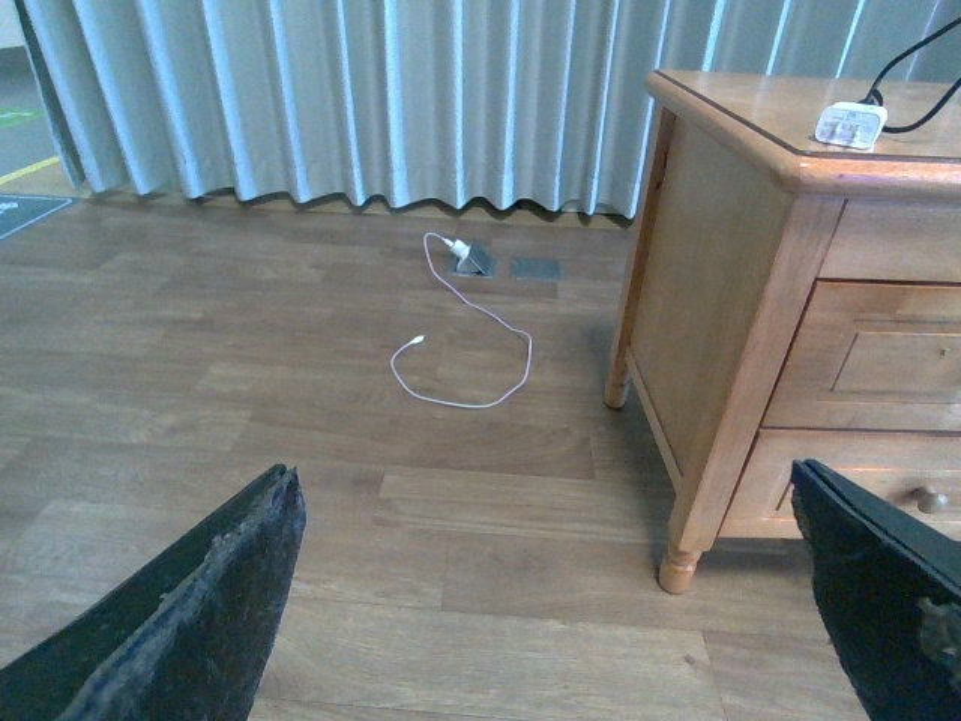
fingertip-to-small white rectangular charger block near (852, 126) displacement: right by 25.1 centimetres, up by 0.9 centimetres, forward by 36.4 centimetres
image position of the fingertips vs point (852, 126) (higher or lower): lower
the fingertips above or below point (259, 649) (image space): above
